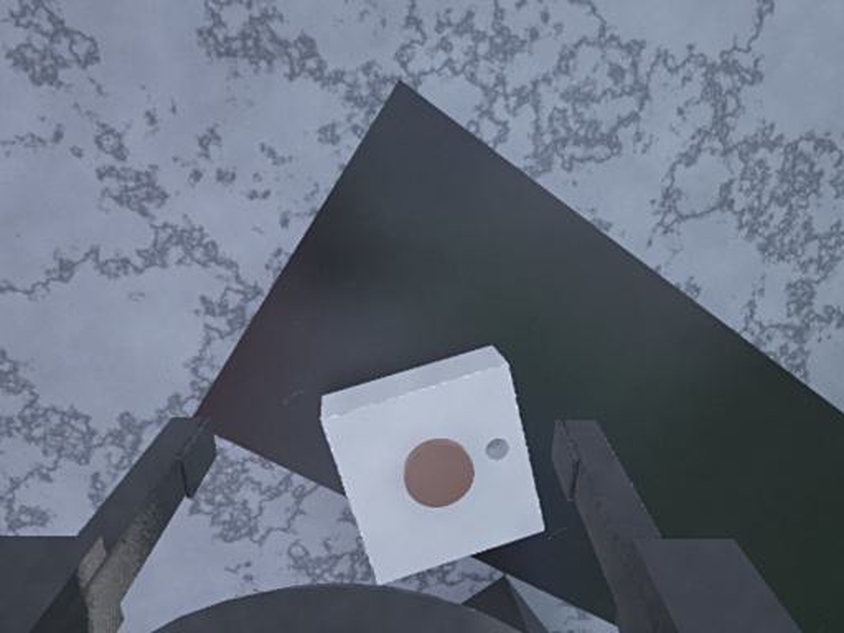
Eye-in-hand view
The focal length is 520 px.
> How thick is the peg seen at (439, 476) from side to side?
4cm
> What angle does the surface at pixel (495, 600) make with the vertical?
0°
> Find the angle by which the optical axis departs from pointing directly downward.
17°
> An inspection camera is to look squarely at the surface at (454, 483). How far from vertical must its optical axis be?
0°
